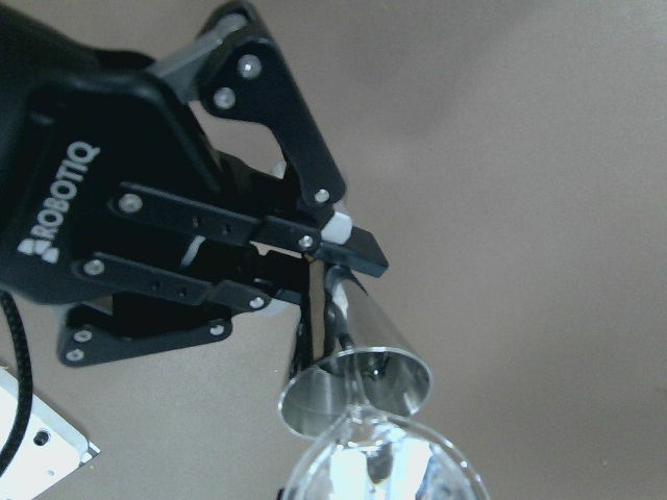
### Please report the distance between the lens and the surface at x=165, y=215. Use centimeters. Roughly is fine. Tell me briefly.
Roughly 12 centimetres from the viewpoint.

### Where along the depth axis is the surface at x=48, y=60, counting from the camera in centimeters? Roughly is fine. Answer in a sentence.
I'd estimate 10 centimetres.

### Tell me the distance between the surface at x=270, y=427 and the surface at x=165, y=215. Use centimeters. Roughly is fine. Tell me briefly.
About 31 centimetres, straight-line.

